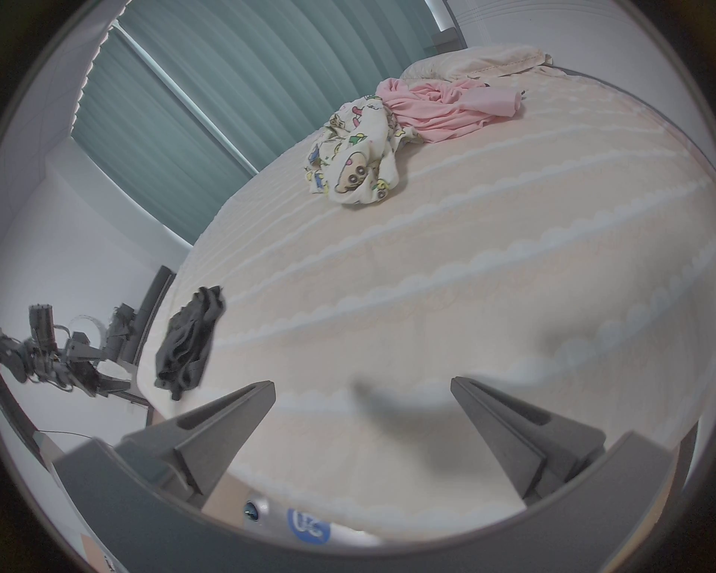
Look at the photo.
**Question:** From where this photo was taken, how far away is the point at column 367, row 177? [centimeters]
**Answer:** approximately 20.0 centimeters

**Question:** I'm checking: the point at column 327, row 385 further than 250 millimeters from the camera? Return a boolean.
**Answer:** false

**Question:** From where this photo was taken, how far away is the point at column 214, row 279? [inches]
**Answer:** approximately 16.2 inches

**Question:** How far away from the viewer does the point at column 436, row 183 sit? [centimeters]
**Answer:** approximately 18.7 centimeters

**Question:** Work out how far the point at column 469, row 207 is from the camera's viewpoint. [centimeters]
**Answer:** approximately 15.0 centimeters

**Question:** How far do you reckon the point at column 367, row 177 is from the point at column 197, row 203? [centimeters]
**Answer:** approximately 242.9 centimeters

